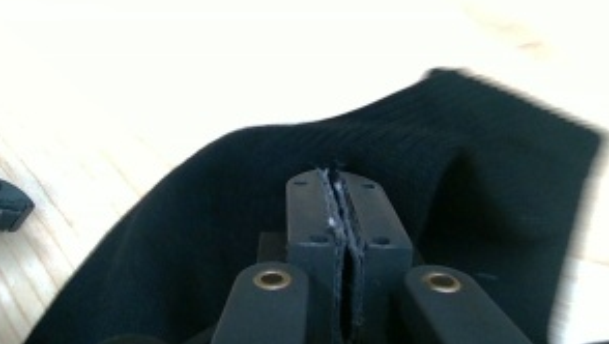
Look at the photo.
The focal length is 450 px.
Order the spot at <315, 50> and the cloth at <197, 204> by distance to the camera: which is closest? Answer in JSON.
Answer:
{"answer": "cloth at <197, 204>"}
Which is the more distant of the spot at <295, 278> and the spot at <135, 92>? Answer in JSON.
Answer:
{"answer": "spot at <135, 92>"}
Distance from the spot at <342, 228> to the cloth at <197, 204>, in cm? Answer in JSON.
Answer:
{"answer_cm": 7}
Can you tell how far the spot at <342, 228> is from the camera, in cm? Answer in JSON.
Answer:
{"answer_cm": 9}
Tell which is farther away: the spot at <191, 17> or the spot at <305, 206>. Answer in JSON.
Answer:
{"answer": "spot at <191, 17>"}
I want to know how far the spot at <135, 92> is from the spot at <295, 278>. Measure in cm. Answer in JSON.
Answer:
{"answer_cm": 13}
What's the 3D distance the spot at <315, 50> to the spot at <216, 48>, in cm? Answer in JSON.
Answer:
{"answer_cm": 4}
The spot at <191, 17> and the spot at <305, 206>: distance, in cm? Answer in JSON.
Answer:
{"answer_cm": 13}
